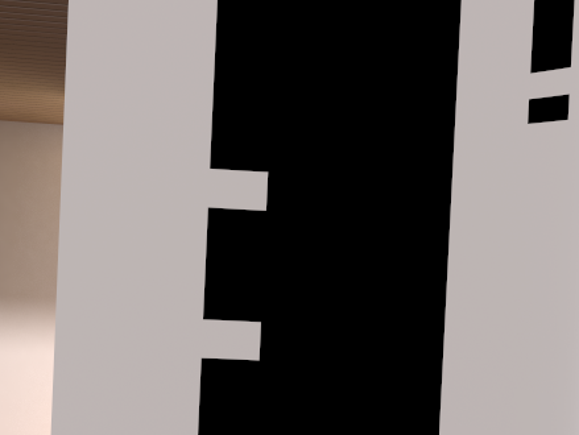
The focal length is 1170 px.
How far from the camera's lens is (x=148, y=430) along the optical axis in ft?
9.02

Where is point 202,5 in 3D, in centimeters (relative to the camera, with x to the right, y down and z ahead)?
(-20, -49, 282)

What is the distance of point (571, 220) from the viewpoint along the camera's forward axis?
292 centimetres

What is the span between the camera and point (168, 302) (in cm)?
277

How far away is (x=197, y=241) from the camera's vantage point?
2.79 metres

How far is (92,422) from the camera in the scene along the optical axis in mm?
2736

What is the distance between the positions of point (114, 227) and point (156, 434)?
1.64 ft

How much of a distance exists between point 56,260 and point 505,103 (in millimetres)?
6565

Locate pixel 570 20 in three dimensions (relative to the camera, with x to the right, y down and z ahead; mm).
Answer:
(700, -488, 2943)

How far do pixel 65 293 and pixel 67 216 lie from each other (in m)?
0.18

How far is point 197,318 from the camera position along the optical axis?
110 inches

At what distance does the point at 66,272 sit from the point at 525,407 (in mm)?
1170

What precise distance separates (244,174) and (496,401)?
837 millimetres

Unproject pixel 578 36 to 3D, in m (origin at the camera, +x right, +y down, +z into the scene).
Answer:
(0.72, -0.45, 2.94)

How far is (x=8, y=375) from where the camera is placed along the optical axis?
29.3ft

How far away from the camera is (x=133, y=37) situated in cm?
280

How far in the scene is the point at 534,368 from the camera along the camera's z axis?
2.89 meters
